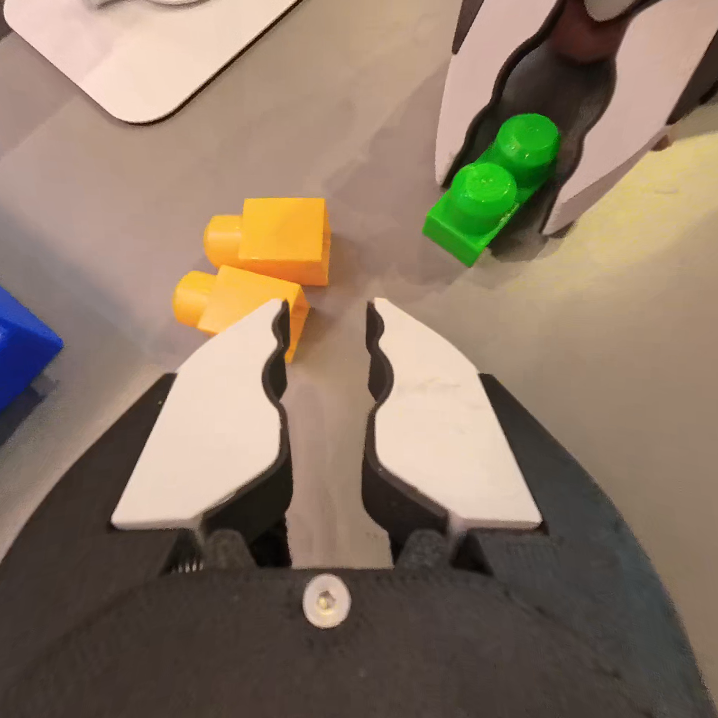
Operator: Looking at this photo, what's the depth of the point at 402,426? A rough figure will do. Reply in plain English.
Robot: That's 8 cm.
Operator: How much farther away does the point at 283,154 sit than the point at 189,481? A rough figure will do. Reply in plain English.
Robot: Approximately 14 cm.
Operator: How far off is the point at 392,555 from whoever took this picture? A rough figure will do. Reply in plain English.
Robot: 17 cm, roughly.
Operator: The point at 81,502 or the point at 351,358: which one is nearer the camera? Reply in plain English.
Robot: The point at 81,502 is nearer the lens.
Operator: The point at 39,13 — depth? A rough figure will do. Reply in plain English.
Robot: Approximately 23 cm.
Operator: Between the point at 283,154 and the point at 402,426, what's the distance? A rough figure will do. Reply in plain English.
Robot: Close to 19 cm.
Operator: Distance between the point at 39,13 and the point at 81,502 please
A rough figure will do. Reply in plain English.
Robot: Roughly 35 cm in a straight line.
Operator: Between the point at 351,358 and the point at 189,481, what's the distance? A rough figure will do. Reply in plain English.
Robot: My estimate is 13 cm.
